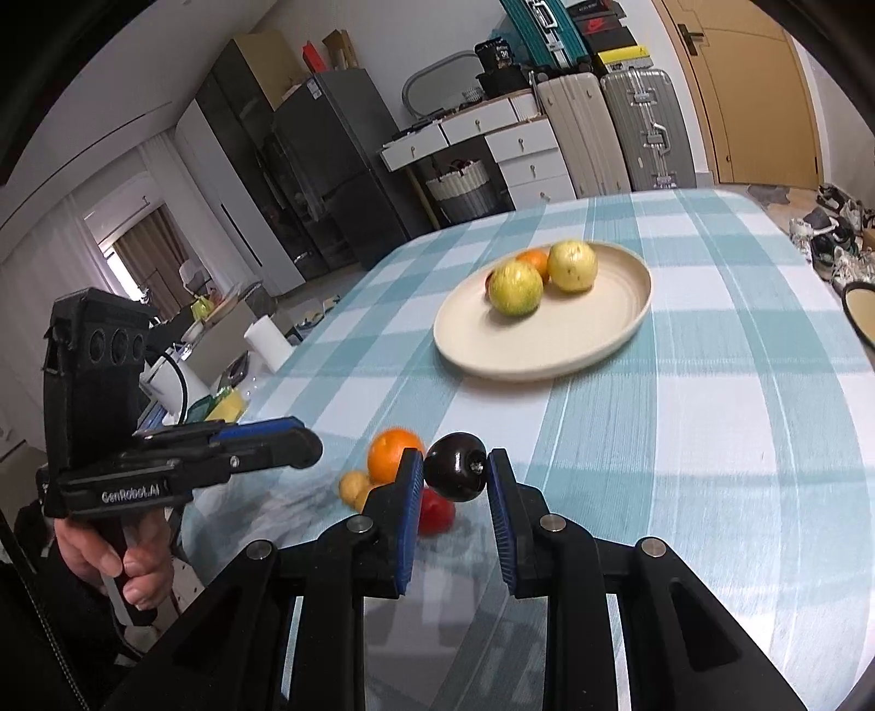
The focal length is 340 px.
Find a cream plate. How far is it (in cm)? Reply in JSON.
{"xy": [572, 332], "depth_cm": 25.6}
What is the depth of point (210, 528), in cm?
27.0
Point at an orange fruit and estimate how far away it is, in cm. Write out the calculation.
Position in the image: (387, 448)
Edge pixels: (368, 472), (415, 434)
Span in the image = sqrt((415 - 368)**2 + (472 - 434)**2) = 60 px
Real span ~ 4.0 cm
Depth = focal length * real span / span in the image = 340 * 4.0 / 60 = 22.7 cm
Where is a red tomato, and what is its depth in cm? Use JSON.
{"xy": [436, 512], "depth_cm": 17.3}
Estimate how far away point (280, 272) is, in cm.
283.1
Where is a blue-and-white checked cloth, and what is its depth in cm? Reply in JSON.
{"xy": [724, 435], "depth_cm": 14.2}
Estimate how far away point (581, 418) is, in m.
0.200
